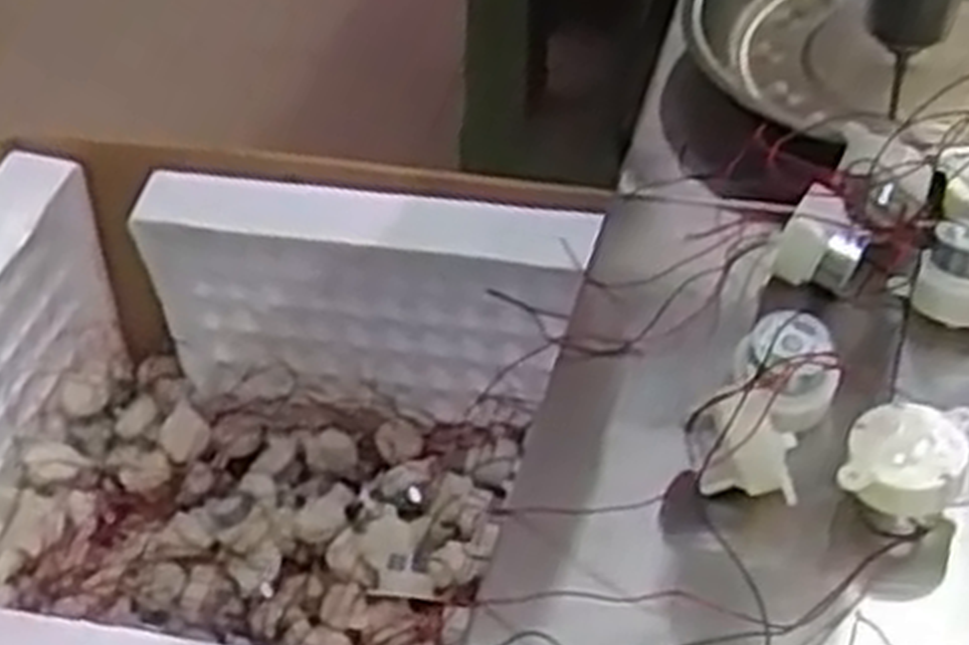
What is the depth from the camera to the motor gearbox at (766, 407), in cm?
42.0
